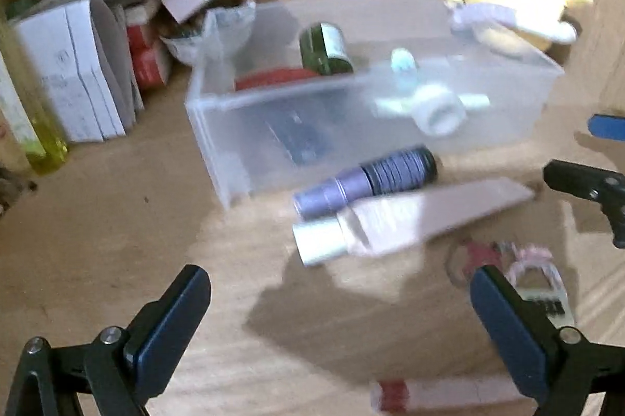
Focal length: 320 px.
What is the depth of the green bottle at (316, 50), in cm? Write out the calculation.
Real size ≈ 3.7 cm
Opposite edges: (300, 53), (345, 46)
Size in pixels = √((345 - 300)² + (53 - 46)²) = 46 px
Depth = focal length × real size / size in pixels = 320 × 3.7 / 46 = 25.7 cm
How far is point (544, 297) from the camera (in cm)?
14.8
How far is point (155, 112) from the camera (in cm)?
26.5
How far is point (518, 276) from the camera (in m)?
0.159
